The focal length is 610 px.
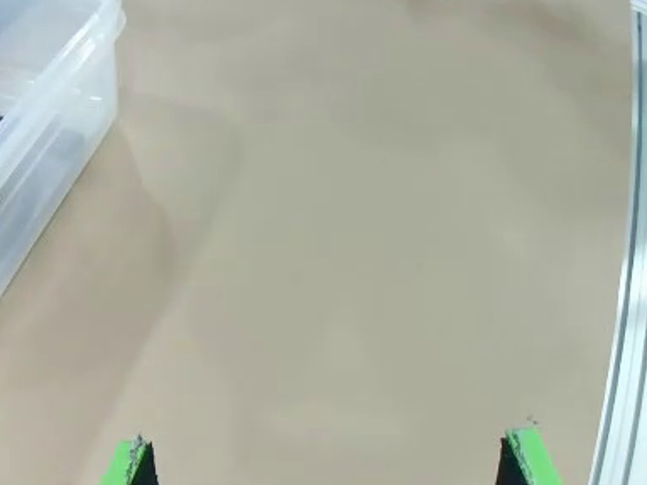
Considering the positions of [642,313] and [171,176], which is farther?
[642,313]

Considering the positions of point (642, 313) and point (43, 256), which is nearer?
point (43, 256)

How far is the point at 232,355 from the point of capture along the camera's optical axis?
361 mm

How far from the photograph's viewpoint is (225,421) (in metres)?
0.338

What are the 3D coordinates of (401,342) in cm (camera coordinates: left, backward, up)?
(-4.8, -37.3, -6.1)

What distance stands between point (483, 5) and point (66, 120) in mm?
428

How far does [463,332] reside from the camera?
381 mm

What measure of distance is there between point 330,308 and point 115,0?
250 millimetres

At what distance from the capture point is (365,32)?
1.782 feet

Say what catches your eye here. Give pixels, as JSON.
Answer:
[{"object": "clear bin", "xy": [44, 0]}]

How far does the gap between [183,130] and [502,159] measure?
249 mm

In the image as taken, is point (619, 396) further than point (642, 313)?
No

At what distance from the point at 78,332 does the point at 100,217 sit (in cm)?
8.9

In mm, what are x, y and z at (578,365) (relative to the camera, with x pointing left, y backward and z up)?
(-168, -373, -79)

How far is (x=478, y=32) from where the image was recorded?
560 millimetres

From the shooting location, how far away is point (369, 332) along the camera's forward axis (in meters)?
0.376

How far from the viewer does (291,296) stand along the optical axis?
38.6 cm

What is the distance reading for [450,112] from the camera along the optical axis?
49.2 centimetres
